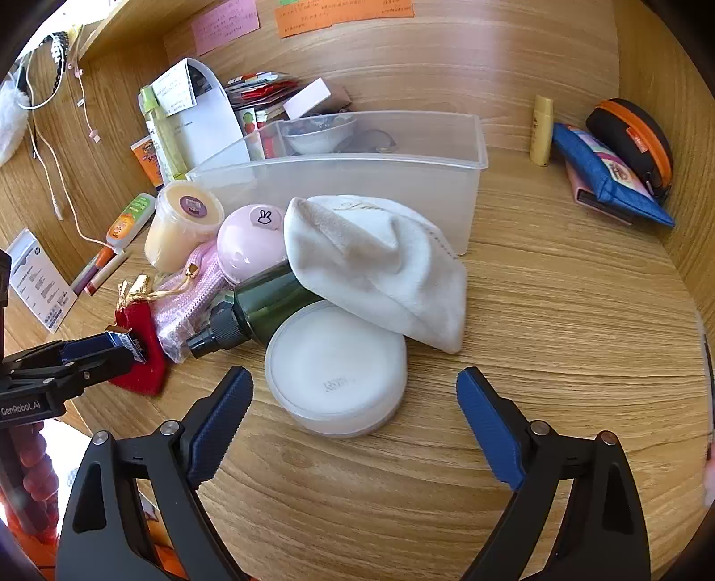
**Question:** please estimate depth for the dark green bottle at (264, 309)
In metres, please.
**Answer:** 0.138

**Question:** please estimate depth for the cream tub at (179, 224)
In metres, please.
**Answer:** 0.184

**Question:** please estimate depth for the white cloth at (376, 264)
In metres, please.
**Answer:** 0.113

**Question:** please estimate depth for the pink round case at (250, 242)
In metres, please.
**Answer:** 0.164

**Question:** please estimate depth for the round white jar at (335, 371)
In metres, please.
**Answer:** 0.113

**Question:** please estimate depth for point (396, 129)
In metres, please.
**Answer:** 0.266

